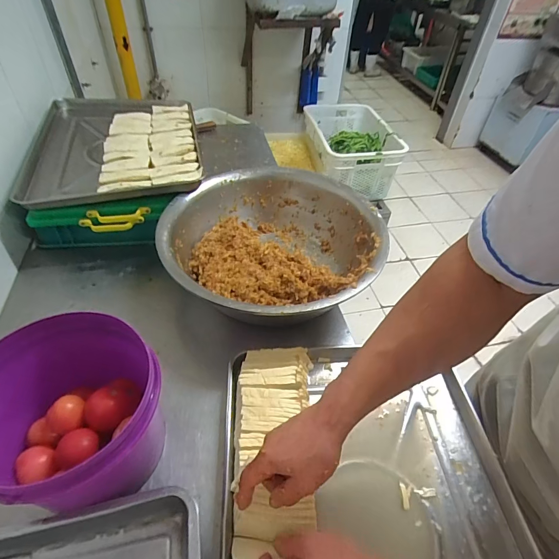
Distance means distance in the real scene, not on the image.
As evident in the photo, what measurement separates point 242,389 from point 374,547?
28.6 cm

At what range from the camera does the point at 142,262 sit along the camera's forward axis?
0.85 metres

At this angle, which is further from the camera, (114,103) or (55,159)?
(114,103)

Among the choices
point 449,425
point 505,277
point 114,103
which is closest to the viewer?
point 505,277

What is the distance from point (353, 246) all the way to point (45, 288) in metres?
0.70

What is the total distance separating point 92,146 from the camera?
0.98 meters

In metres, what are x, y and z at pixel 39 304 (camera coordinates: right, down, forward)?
(-0.524, 0.056, 0.774)

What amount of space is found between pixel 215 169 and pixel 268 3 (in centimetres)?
125.4

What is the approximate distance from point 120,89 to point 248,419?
2.12 m

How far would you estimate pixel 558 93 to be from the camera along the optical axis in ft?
7.08

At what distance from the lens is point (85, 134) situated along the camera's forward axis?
1.04m

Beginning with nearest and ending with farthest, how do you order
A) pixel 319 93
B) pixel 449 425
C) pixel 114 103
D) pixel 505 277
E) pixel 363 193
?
pixel 505 277 → pixel 449 425 → pixel 114 103 → pixel 363 193 → pixel 319 93

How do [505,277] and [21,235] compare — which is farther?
[21,235]

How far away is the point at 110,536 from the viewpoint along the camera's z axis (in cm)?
45.7

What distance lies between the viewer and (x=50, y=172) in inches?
35.89

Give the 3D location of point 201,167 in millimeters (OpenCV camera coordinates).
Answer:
(-187, -266, 845)

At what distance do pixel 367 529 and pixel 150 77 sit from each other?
242.3cm

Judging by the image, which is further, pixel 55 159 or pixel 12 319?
pixel 55 159

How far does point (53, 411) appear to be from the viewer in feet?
1.64

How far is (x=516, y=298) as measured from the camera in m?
0.37

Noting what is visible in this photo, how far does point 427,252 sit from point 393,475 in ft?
5.64

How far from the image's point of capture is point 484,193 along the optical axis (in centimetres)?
242.3

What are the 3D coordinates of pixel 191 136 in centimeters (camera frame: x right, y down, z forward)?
(-25.2, -41.0, 101.5)
